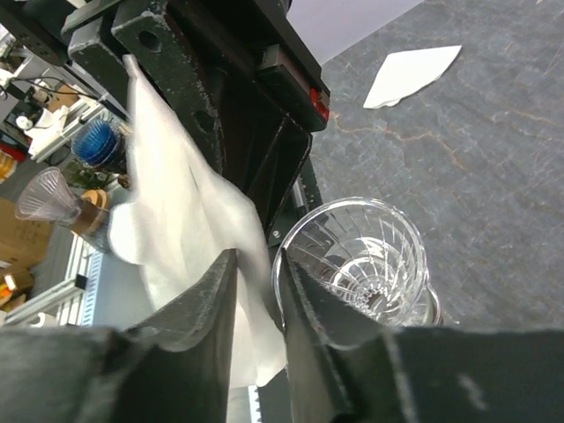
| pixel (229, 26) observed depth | 14.5 cm |
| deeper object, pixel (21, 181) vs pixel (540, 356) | pixel (21, 181) |
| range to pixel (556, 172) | 41.7 cm |
